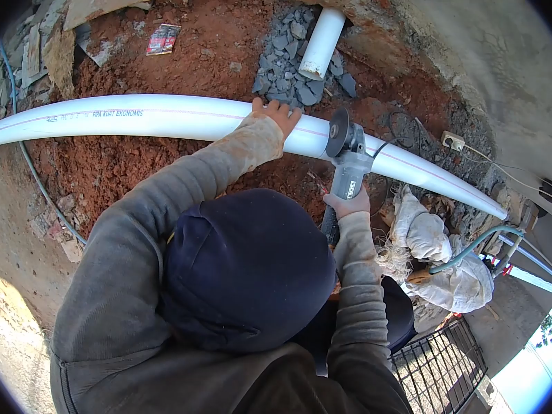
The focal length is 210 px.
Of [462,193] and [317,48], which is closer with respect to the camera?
[317,48]

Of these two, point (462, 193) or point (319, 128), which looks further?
point (462, 193)

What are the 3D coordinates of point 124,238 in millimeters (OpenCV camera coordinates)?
(-147, 30, 167)

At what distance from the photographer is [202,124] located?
0.351 metres

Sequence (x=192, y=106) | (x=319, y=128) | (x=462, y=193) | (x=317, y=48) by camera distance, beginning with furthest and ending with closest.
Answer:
(x=462, y=193)
(x=317, y=48)
(x=319, y=128)
(x=192, y=106)

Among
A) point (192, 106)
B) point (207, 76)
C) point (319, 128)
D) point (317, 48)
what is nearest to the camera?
point (192, 106)

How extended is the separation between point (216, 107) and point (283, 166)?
34.1cm

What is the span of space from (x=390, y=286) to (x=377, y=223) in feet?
1.116

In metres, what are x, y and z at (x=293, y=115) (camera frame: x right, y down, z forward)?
(0.033, -0.173, 0.376)

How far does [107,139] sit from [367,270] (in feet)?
2.406

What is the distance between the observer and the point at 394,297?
394 millimetres

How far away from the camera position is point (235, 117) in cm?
35.5

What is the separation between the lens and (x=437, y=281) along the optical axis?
0.674 m

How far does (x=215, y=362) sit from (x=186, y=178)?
0.210 meters

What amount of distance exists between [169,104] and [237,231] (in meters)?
0.315

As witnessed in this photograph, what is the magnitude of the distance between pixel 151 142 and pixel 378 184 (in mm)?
702

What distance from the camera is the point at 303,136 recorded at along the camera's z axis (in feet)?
1.332

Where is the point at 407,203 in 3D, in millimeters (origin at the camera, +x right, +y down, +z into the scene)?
(405, -11, 562)

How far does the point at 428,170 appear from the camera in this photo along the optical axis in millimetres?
523

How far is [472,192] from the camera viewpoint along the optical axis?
679 millimetres

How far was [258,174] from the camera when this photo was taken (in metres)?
0.627

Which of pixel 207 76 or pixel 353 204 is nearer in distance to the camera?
pixel 353 204

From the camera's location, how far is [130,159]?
0.442 metres
